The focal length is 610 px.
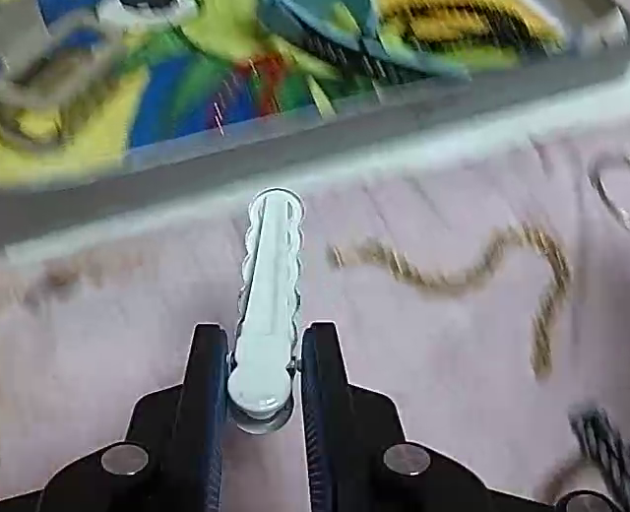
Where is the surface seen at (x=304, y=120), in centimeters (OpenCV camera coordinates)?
(-0.3, -4.9, 21.4)

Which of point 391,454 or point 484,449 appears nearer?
point 391,454

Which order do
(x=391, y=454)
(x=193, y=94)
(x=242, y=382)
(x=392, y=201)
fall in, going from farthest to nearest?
(x=193, y=94) → (x=392, y=201) → (x=242, y=382) → (x=391, y=454)

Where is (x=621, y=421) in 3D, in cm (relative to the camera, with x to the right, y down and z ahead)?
(10.4, 5.8, 18.2)

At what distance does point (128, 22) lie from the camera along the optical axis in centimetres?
28.8

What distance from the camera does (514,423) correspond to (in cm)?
18.1

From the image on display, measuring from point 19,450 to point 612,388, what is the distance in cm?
19.0

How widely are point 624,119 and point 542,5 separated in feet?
0.362

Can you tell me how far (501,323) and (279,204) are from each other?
0.100m

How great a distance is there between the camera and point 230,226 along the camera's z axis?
0.712 ft

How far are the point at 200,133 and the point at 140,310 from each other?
0.288ft

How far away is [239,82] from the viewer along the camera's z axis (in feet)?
0.872

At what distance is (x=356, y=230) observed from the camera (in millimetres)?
224

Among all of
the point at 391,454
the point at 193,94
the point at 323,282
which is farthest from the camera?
the point at 193,94

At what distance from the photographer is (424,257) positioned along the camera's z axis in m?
0.219

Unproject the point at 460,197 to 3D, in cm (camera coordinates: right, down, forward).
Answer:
(5.9, -2.3, 24.0)

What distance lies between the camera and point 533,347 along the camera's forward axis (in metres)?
0.200

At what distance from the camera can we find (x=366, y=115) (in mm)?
225

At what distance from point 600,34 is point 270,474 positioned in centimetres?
25.0

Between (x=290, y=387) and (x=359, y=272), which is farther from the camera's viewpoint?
(x=359, y=272)

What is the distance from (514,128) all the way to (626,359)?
124 millimetres

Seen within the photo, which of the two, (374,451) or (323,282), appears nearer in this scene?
(374,451)

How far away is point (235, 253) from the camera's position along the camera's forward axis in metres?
0.210
